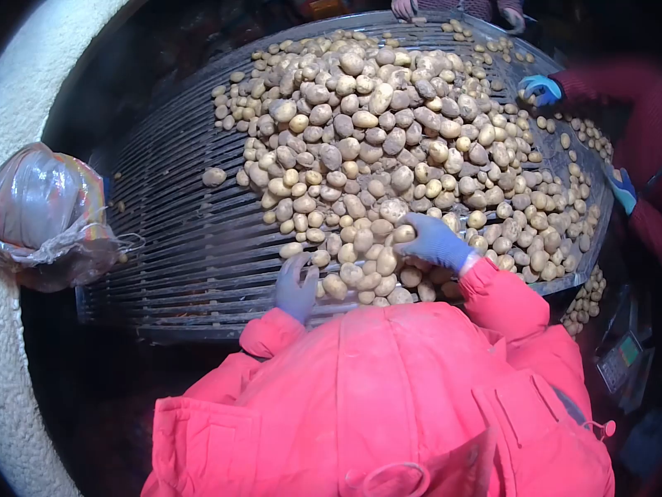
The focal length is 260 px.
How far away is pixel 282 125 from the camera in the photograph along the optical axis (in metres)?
0.53

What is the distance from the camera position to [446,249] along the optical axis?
1.271 feet

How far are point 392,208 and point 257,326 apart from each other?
1.122 ft

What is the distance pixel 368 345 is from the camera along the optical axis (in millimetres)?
221

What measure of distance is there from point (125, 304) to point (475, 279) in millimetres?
1143

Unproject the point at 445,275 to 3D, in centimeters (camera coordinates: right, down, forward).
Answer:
(24.3, 5.5, 50.0)

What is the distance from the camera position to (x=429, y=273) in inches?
20.09

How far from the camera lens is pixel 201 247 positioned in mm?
673

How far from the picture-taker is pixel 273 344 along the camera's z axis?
37.6 cm

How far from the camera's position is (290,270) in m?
0.47

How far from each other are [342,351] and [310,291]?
0.23 m

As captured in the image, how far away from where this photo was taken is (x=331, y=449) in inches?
4.96

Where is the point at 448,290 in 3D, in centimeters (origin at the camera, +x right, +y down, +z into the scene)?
(25.3, 8.7, 49.8)

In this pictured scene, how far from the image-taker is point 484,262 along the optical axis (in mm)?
345

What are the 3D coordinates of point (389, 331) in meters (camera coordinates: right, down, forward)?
(0.060, 0.084, 0.246)

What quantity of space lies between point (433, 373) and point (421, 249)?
0.884 ft

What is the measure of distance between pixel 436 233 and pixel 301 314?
27.1 cm
